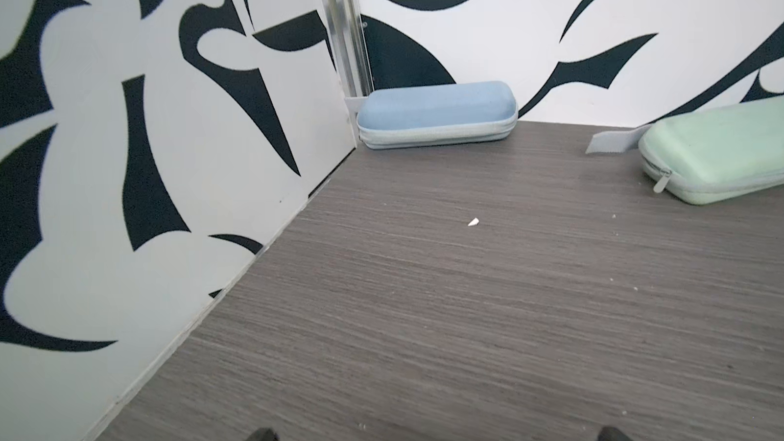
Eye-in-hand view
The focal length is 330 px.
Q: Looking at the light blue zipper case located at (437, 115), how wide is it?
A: Approx. 7.1cm.
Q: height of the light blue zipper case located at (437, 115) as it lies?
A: Approx. 4.9cm.
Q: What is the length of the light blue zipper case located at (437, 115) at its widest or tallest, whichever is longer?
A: Approx. 18.7cm.
